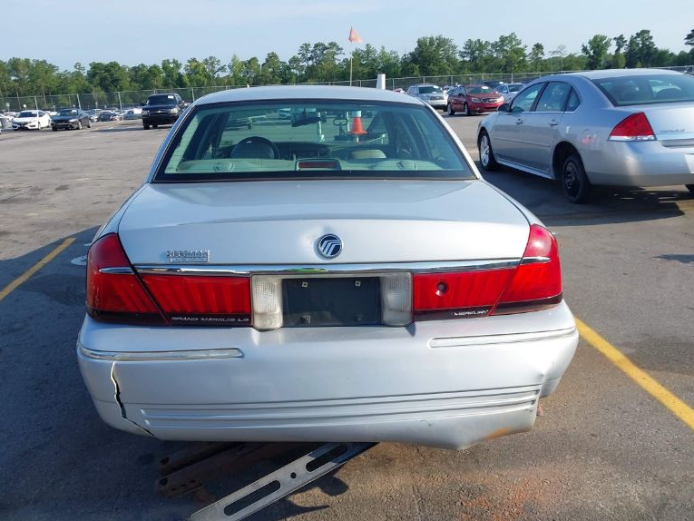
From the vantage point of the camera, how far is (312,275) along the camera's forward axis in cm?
235

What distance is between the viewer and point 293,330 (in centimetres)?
239

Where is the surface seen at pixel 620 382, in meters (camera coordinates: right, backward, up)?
(1.54, -3.73, -0.69)

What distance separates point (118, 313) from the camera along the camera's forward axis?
2.43 meters

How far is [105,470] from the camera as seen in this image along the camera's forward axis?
118 inches

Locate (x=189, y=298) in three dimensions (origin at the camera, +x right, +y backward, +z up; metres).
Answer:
(-0.57, -2.37, -0.14)

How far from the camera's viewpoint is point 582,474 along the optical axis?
2.90m

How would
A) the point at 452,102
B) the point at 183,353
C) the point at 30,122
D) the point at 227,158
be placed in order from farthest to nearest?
the point at 30,122 > the point at 452,102 > the point at 227,158 > the point at 183,353

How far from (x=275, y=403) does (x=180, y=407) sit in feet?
1.12

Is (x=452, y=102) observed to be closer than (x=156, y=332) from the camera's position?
No

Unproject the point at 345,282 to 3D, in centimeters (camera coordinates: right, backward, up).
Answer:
(-1, -240, -8)

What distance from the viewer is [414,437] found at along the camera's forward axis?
2.43 metres

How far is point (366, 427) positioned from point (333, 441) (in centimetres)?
15

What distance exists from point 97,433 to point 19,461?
1.22 feet

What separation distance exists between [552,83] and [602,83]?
0.96 metres

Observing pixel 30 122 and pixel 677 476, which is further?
pixel 30 122

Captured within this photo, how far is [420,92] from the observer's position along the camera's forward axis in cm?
3462

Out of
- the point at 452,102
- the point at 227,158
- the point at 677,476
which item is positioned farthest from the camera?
the point at 452,102

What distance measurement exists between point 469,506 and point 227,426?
107 cm

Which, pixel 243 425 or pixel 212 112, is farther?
pixel 212 112

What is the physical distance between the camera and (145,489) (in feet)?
9.37

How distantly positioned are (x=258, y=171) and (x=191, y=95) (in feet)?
191

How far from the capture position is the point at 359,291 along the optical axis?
2406 millimetres
